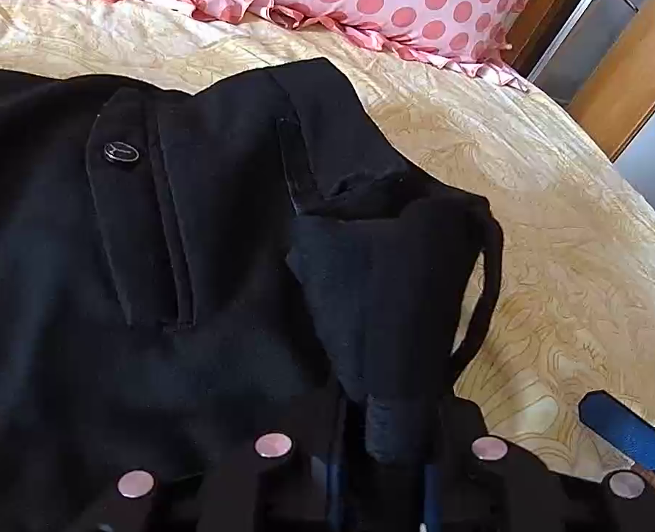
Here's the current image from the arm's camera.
Locate the black pants with one point. (Use "none" if it's out of view.)
=> 40,286
Point to the dark button, then give the depth in metres. (Use "none" if it's out of view.)
=> 121,152, 0.153 m
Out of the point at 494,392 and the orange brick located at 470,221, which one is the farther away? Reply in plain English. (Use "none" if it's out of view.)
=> none
Depth to the point at 583,33, please. Reply in plain English.
=> The distance from the camera to the point at 583,33 is 1.250 m.
Where in the image can you see the cream bedspread? (Use "none" if it's out of view.)
=> 568,227
